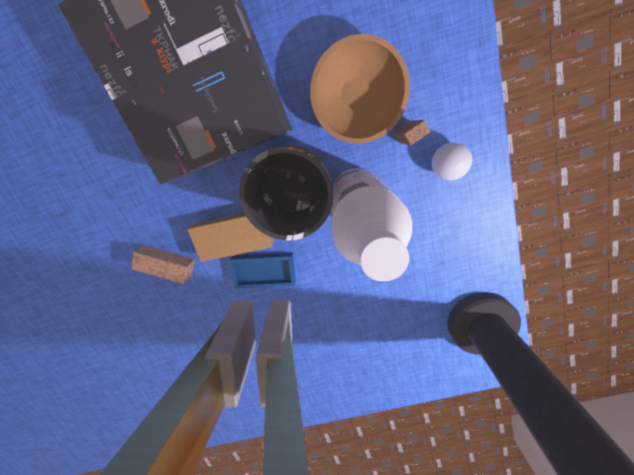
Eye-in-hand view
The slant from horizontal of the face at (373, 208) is 63 degrees.
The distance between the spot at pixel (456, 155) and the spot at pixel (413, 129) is 0.058 metres.
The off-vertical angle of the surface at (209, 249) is 90 degrees.
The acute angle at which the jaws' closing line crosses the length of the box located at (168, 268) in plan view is 18 degrees.
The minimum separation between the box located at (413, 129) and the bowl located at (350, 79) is 0.009 metres.
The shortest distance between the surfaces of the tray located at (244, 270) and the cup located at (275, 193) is 0.052 metres.
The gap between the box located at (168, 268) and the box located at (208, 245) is 0.018 metres.
